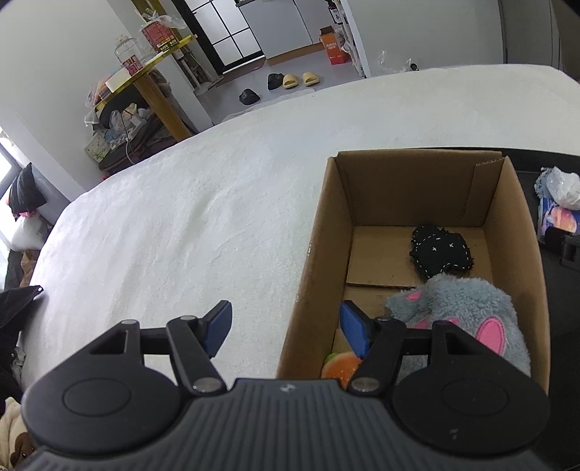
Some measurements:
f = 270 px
(1) Tell me how far into the scene point 218,188 sits, measured from the camera. [cm] A rough figure will do.
Solution: about 46 cm
(2) Tell me how far into the scene point 351,177 sits, measured from the camera. [cm] A rough figure will do.
Solution: about 23 cm
(3) Tell me how far into the scene point 120,195 sits, measured from the camera. [cm] A rough figure will do.
Solution: about 66 cm
(4) Tell me how far into the scene point 401,207 sits, measured from the camera. [cm] A rough figure will do.
Solution: about 24 cm
(5) Tell me how far into the scene point 248,249 sits, measured from the camera. [cm] A rough figure will do.
Solution: about 35 cm
(6) Tell me how far into the scene point 266,336 sits, measured from the camera. [cm] A rough figure will do.
Solution: about 26 cm
(7) Check whether the distance from the camera to point 391,116 is below 70 cm. (yes/no)
Solution: yes
(8) Tell me how far it is between point 218,188 and point 391,116. [cm] A rough figure will do.
Solution: about 33 cm
